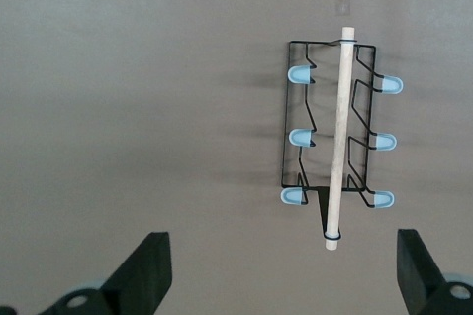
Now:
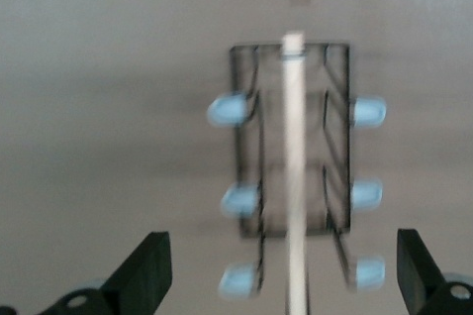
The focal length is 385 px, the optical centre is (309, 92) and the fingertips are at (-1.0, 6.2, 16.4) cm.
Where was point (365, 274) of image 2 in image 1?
[380, 199]
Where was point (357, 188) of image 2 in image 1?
[379, 137]
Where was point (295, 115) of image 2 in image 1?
[345, 78]
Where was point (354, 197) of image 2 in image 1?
[377, 143]
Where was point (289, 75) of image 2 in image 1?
[345, 52]
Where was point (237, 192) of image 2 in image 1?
[298, 132]
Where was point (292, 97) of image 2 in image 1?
[346, 67]
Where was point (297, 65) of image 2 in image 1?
[350, 46]
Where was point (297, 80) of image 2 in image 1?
[349, 55]
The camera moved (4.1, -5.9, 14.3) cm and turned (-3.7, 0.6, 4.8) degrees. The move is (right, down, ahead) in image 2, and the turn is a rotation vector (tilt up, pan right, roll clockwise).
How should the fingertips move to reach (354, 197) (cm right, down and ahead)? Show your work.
In image 1: (377, 143)
Lens distortion: small
Corrected for the turn = (377, 143) rotated by (3.7, -0.6, -4.8) degrees = (375, 112)
Parallax in y = 112 − 197 = -85 px
Pixels from centre = 112 − 92 = 20 px
Depth = (focal length × move down − pixels from centre × move ahead) / parallax = (385 × (-5.9) − 20 × 14.3) / (-85) = (-2271.5 − 286) / (-85) = -2557.5 / (-85) = 30.1 cm
Right of the camera = (x − centre x) × depth / focal length = (354 − 309) × 30.1 / 385 = 3.5 cm
Down from the camera = (y − centre y) × depth / focal length = (197 − 92) × 30.1 / 385 = 8.2 cm
From the fingertips = (right, down, depth) − fingertips = (3.5, 8.2, 30.1) − (-1.0, 6.2, 16.4) = (4.5, 2.0, 13.7) cm
Between the fingers? no
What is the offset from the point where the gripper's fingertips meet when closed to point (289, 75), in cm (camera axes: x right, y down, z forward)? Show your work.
In image 1: (345, 52)
Lens distortion: small
Corrected for the turn = (345, 52) rotated by (3.7, -0.6, -4.8) degrees = (337, 24)
Parallax in y = 24 − 75 = -51 px
Pixels from centre = 24 − 92 = -68 px
Depth = (focal length × move down − pixels from centre × move ahead) / parallax = (385 × (-5.9) − (-68) × 14.3) / (-51) = (-2271.5 − (-972.4)) / (-51) = -1299.1 / (-51) = 25.5 cm
Right of the camera = (x − centre x) × depth / focal length = (289 − 309) × 25.5 / 385 = -1.3 cm
Down from the camera = (y − centre y) × depth / focal length = (75 − 92) × 25.5 / 385 = -1.1 cm
From the fingertips = (right, down, depth) − fingertips = (-1.3, -1.1, 25.5) − (-1.0, 6.2, 16.4) = (-0.3, -7.3, 9.1) cm
Between the fingers? no
